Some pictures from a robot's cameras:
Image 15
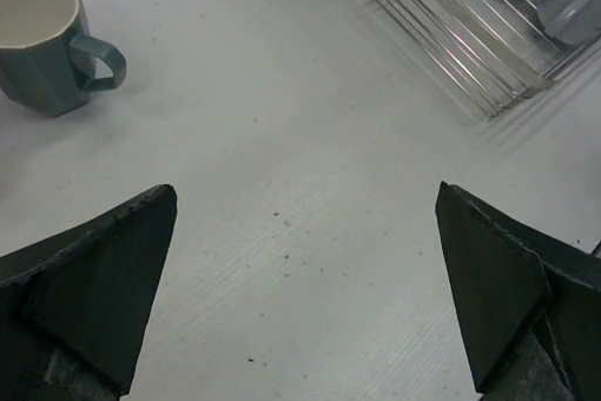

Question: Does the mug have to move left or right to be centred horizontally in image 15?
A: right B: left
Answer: A

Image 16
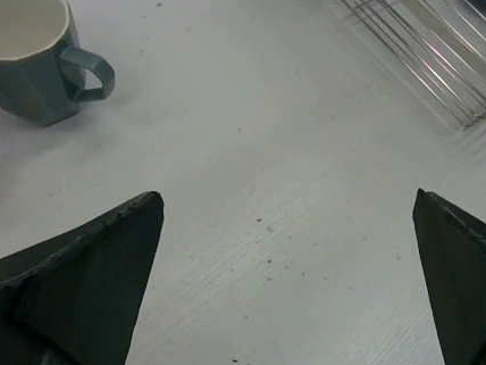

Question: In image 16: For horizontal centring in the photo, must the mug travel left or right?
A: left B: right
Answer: B

